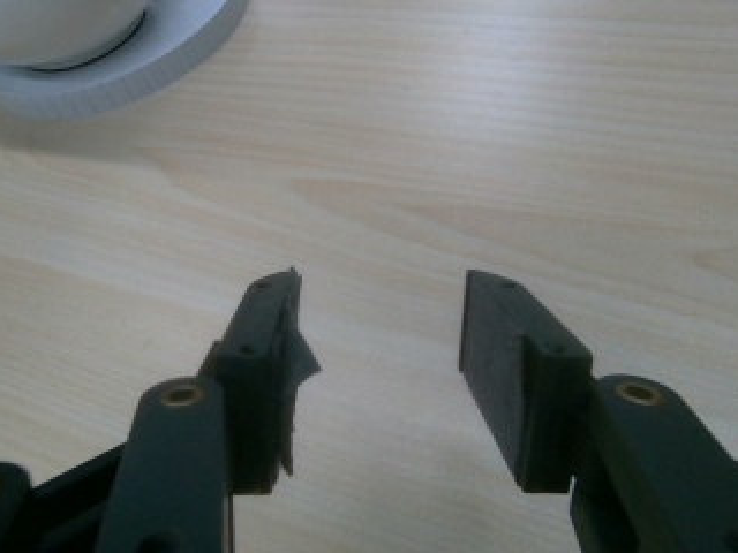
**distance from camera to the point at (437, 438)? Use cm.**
roughly 15.1 cm

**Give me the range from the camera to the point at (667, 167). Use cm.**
roughly 19.0 cm

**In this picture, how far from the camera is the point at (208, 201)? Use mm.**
roughly 210 mm

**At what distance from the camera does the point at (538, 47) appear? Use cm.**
roughly 23.3 cm

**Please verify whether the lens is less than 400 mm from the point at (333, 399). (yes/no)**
yes

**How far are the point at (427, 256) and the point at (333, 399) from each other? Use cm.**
roughly 6.1 cm

